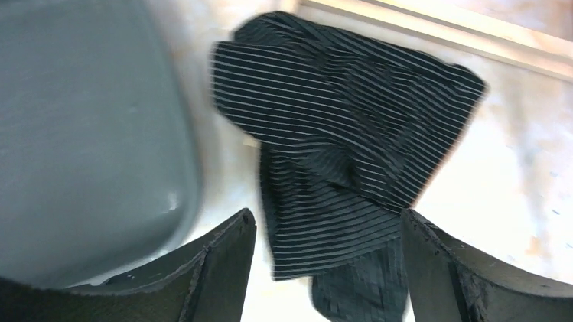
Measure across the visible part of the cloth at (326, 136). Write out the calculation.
Real size ≈ 20.6 cm
Endpoints: (281, 279), (359, 35)
Size in the image = √((359 - 281)² + (279 - 35)²) = 256 px
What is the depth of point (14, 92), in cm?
28.1
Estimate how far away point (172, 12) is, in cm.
28.4
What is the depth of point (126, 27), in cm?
28.1
